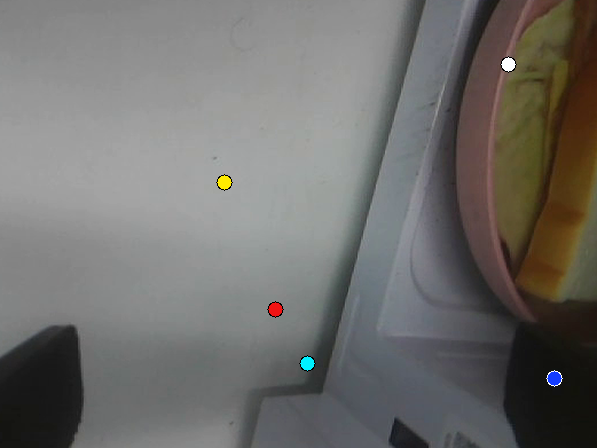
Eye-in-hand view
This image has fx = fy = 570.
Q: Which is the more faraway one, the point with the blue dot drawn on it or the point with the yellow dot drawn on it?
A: The point with the yellow dot drawn on it is the more distant one.
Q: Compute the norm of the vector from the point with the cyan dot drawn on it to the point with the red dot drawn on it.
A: I'd say 39 millimetres.
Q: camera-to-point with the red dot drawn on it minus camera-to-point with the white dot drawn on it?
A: It's 58 millimetres deeper.
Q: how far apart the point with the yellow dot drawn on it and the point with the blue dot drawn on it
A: Roughly 191 millimetres.
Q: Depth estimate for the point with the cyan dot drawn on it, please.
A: 314 millimetres, roughly.
